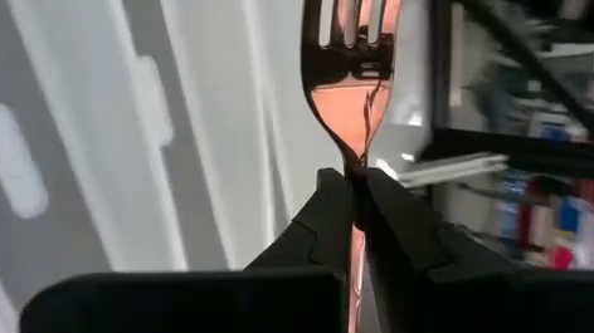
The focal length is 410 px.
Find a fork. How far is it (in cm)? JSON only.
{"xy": [347, 63], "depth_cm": 10.1}
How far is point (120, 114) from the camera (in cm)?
17.3
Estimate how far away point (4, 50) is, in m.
0.135
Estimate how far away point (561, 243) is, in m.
3.336
